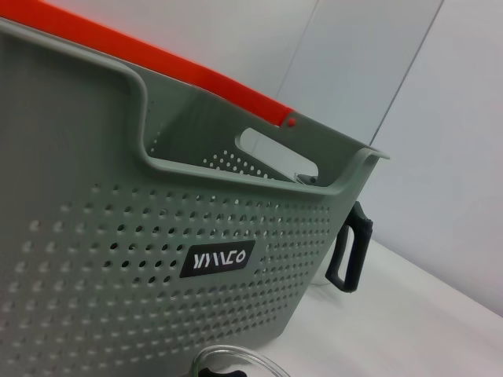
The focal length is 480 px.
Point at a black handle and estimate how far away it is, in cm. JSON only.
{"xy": [357, 220], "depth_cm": 56.2}
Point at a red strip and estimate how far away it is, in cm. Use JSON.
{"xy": [34, 13], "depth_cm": 40.3}
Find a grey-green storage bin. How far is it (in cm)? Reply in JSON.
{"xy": [145, 255], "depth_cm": 25.0}
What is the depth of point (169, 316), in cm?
28.5
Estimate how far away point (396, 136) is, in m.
0.958
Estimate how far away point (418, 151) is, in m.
0.933
